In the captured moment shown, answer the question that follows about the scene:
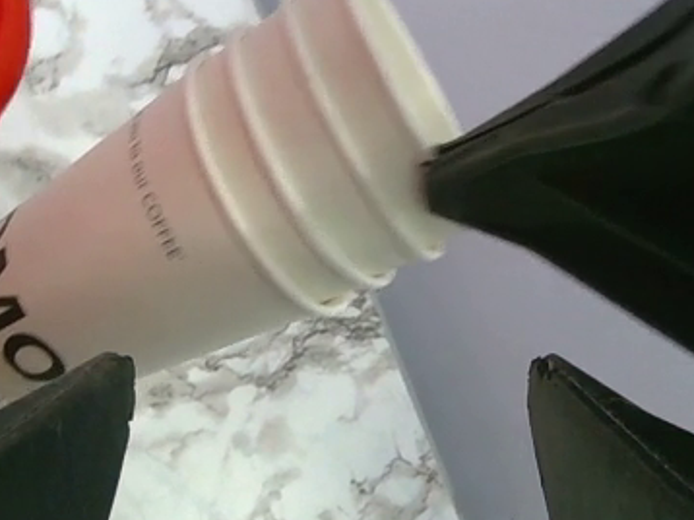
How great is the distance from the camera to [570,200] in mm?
155

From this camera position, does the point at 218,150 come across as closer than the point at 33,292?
Yes

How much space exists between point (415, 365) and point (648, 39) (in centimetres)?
46.7

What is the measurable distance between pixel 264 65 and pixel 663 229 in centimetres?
10.5

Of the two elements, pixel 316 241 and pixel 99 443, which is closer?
pixel 99 443

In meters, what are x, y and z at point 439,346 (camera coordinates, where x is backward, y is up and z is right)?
(-0.571, -0.065, 0.069)

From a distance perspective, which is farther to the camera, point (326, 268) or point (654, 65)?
point (326, 268)

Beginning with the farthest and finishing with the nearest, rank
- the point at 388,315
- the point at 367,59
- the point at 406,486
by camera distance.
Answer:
the point at 388,315 > the point at 406,486 > the point at 367,59

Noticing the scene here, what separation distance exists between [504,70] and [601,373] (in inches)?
8.44

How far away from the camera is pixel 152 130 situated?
20.9 centimetres

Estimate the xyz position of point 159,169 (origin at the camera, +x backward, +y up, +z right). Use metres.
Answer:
(-0.203, 0.024, -0.050)

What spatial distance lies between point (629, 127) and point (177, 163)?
11.7 centimetres

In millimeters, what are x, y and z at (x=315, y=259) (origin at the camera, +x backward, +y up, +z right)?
(-202, 0, -8)

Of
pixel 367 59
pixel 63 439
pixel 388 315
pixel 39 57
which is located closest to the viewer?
pixel 63 439

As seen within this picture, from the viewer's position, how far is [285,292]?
205 mm

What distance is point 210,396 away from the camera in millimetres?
403

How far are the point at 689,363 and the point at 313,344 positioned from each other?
0.242m

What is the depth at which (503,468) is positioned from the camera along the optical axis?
573 millimetres

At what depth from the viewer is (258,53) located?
0.196 metres

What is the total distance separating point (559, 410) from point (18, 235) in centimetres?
17.3

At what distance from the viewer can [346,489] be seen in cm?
46.2

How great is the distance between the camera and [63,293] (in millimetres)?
220

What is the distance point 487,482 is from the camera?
0.581 meters
